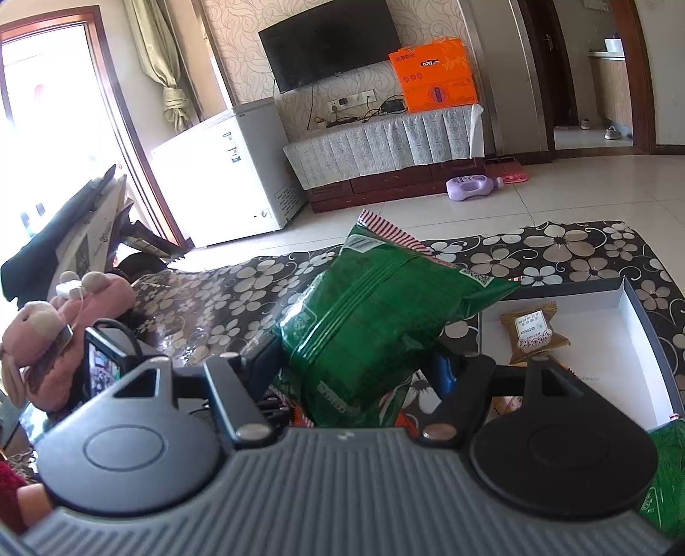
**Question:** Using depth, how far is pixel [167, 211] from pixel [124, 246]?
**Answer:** About 99 cm

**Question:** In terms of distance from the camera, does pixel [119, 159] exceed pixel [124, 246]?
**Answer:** Yes

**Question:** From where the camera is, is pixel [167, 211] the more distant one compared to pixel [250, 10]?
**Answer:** Yes

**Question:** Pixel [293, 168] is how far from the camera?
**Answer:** About 195 cm

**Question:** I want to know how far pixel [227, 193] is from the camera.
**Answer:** About 192 cm

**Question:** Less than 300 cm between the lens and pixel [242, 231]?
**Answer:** Yes

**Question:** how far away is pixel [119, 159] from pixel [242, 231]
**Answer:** About 115 cm

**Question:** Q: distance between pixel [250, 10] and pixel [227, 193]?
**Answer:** About 142 cm

